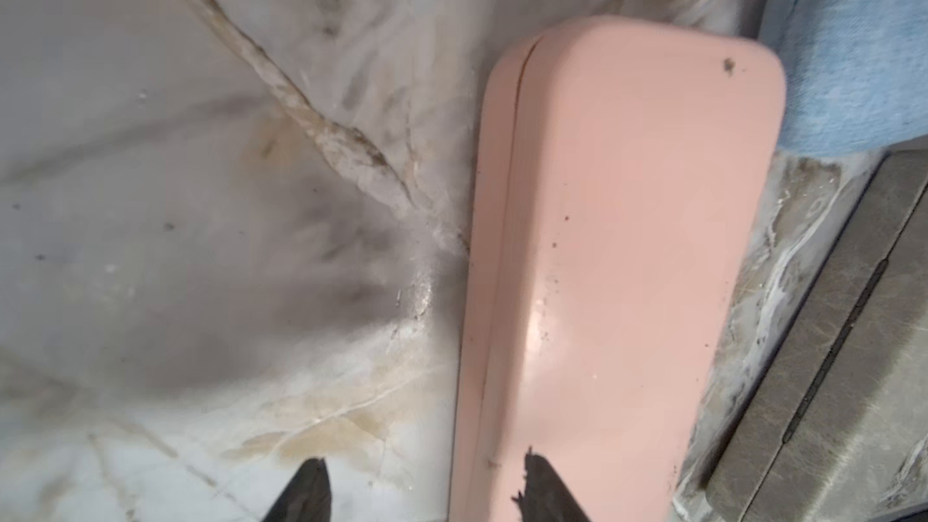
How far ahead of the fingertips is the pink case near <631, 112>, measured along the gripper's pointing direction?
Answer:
Roughly 2.8 cm ahead of the tips.
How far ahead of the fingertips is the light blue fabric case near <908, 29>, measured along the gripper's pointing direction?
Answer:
Roughly 5.4 cm ahead of the tips.
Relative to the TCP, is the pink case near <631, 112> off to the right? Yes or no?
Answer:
Yes.
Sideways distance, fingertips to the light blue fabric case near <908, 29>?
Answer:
From here, 11.9 cm to the right.
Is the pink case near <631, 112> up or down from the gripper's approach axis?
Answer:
It's up.
